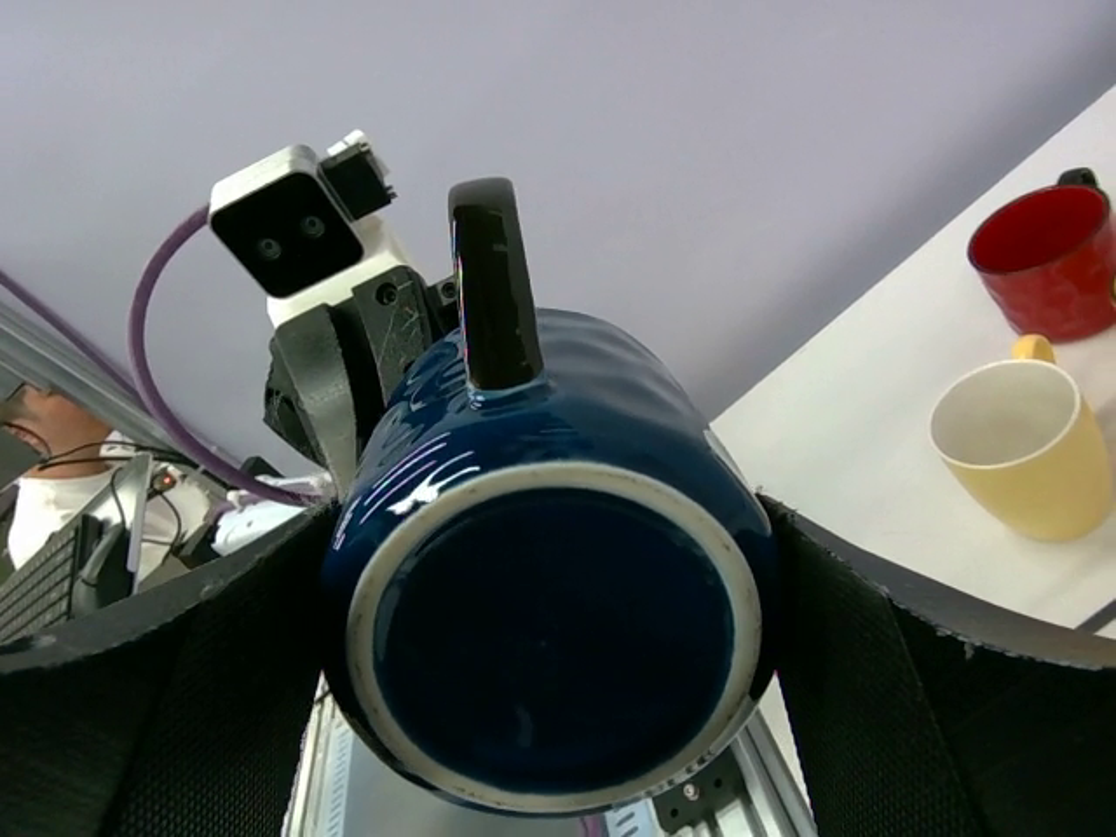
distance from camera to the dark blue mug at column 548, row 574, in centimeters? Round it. About 10 centimeters
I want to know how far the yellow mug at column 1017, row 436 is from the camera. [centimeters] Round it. About 44 centimeters
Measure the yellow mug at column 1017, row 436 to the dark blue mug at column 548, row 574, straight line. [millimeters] About 451 millimeters
